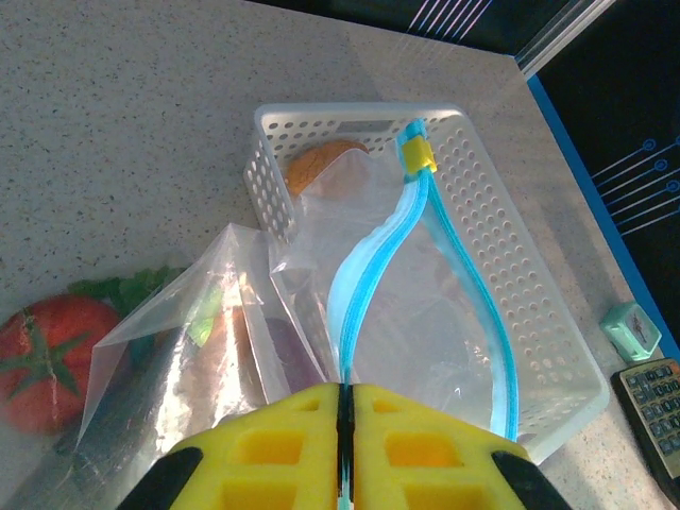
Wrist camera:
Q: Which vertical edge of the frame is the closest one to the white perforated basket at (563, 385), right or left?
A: Right.
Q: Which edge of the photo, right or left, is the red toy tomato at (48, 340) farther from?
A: Right.
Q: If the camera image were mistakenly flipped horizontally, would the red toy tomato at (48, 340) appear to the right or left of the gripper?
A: Right.
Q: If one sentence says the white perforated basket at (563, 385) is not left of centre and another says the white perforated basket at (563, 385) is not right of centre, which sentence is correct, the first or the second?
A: The first.
